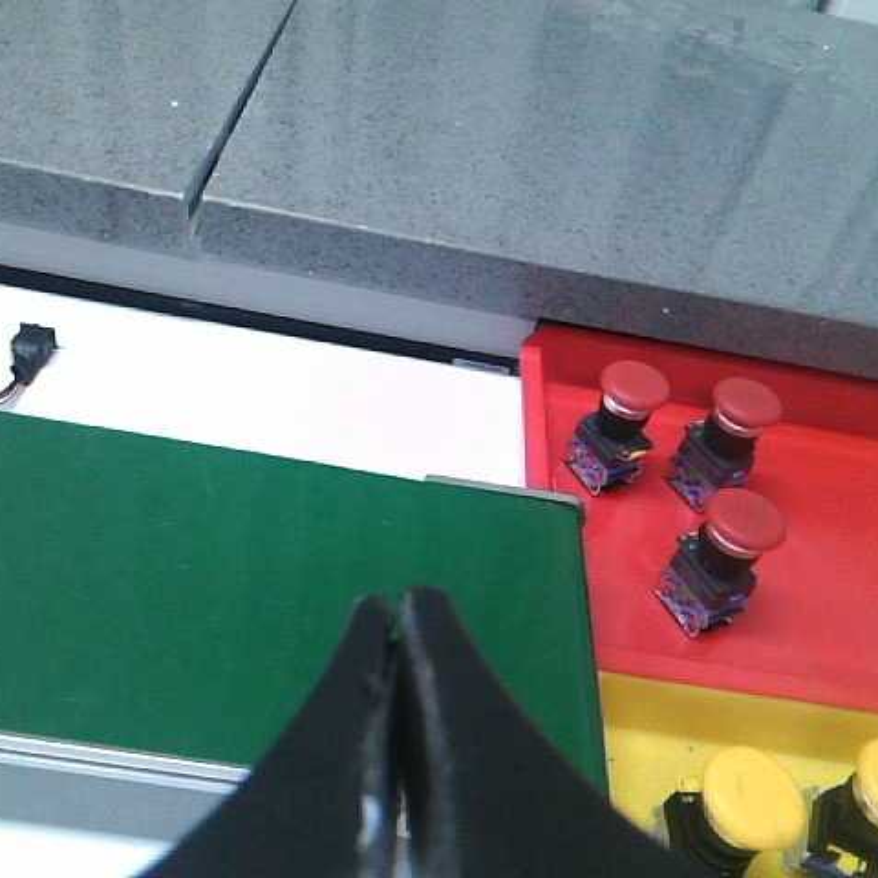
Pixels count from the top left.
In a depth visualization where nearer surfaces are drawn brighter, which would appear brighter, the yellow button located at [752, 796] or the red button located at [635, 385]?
the yellow button
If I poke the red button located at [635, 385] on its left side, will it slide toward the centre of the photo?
no
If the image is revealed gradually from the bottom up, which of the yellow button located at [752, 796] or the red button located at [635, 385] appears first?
the yellow button
